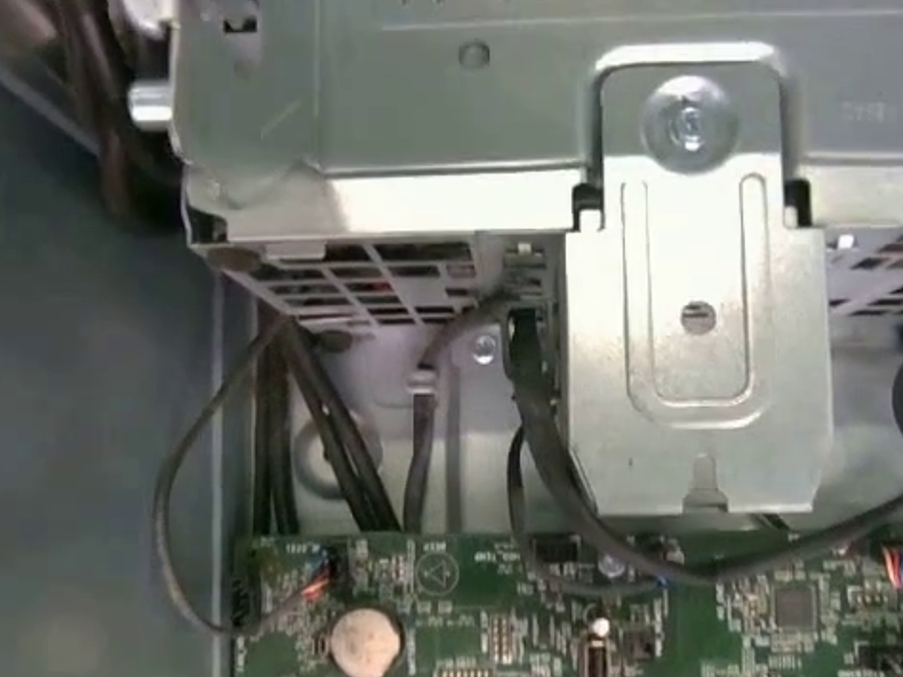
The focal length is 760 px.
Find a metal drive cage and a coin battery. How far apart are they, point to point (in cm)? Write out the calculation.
Metal drive cage: pixel (696, 256), depth ≈ 13.9 cm
Coin battery: pixel (366, 641), depth ≈ 21.3 cm
Offset in the image plane ≈ 11.7 cm
Depth offset = 21.3 - 13.9 = 7.4 cm
Total distance = √(offset in the image plane² + depth offset²) = √(11.7² + 7.4²) = 13.8 cm
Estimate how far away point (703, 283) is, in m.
0.139
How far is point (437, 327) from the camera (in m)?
0.230
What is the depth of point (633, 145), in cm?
14.1
